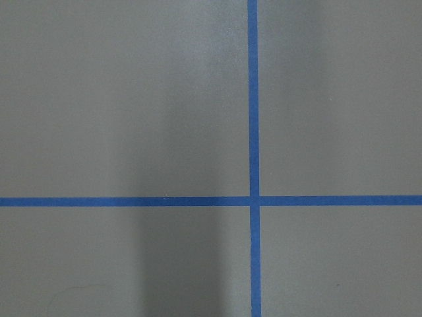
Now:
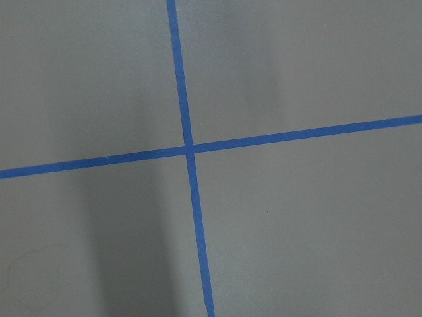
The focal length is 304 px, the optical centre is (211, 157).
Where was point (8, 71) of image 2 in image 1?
[75, 96]
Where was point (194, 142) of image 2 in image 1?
[260, 194]
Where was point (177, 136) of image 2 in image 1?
[243, 185]
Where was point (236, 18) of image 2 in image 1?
[325, 59]
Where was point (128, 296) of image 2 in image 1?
out of view
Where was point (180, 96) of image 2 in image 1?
[251, 141]
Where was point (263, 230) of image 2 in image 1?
[330, 304]
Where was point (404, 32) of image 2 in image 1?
out of view
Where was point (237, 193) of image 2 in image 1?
[304, 258]
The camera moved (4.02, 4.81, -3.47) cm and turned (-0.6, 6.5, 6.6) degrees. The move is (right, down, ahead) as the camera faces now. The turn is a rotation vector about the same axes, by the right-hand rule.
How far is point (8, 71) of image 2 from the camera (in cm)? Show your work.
In image 1: (75, 96)
Lens distortion: small
With the camera's turn undone = (75, 96) rotated by (0.6, -6.5, -6.6) degrees = (24, 108)
Shift in y = 108 - 71 = 37 px
Pixels from centre = 108 - 157 = -49 px
Depth = (focal length × move down - pixels from centre × move ahead) / shift = (304 × 4.81 - (-49) × (-3.47)) / 37 = (1462.24 - 170.03) / 37 = 1292.21 / 37 = 34.9 cm
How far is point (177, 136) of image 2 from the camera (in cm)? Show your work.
In image 1: (243, 185)
Lens distortion: small
With the camera's turn undone = (243, 185) rotated by (0.6, -6.5, -6.6) degrees = (211, 180)
Shift in y = 180 - 136 = 44 px
Pixels from centre = 180 - 157 = 23 px
Depth = (focal length × move down - pixels from centre × move ahead) / shift = (304 × 4.81 - 23 × (-3.47)) / 44 = (1462.24 - (-79.81)) / 44 = 1542.05 / 44 = 35.0 cm
